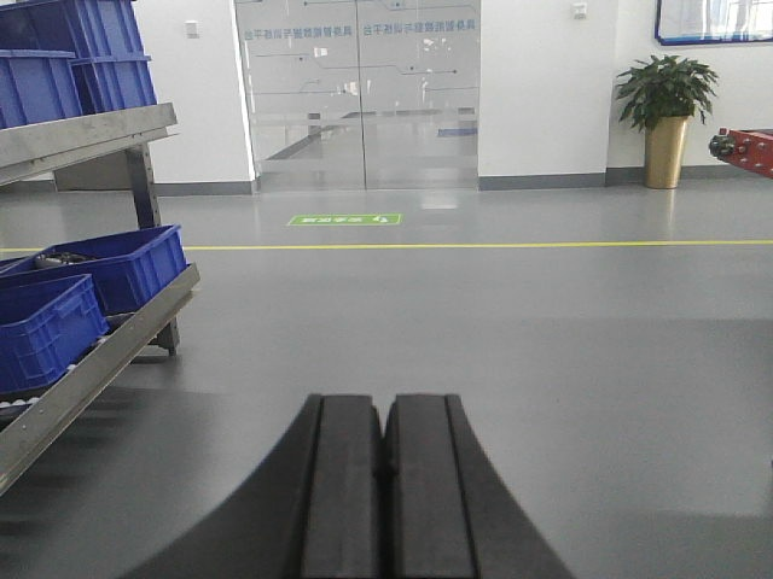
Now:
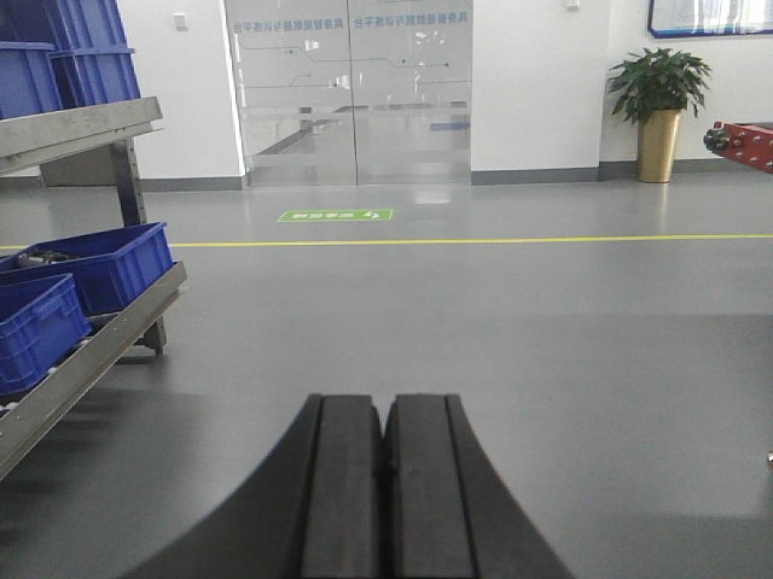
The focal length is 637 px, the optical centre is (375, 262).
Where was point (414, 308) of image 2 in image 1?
[422, 311]
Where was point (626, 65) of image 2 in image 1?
[633, 72]
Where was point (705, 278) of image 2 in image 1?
[711, 283]
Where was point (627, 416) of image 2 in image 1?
[631, 418]
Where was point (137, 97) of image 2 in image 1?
[153, 103]
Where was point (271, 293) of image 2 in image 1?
[280, 296]
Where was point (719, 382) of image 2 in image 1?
[723, 385]
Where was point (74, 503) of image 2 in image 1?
[90, 497]
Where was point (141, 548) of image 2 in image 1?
[156, 540]
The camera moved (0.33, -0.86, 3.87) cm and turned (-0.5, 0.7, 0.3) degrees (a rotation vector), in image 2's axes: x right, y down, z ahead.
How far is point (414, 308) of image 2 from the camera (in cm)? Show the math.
In image 1: (422, 311)
Lens distortion: small
Without the rotation = (422, 311) rotated by (0.5, -0.7, -0.3) degrees = (414, 305)
Shift in y = 305 − 308 = -3 px, too small to triangulate
Depth ≈ 254.2 cm
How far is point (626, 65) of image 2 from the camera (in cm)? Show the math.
In image 1: (633, 72)
Lens distortion: small
Without the rotation = (633, 72) rotated by (0.5, -0.7, -0.3) degrees = (624, 66)
Shift in x = 624 − 626 = -2 px, too small to triangulate
Depth ≈ 448.6 cm
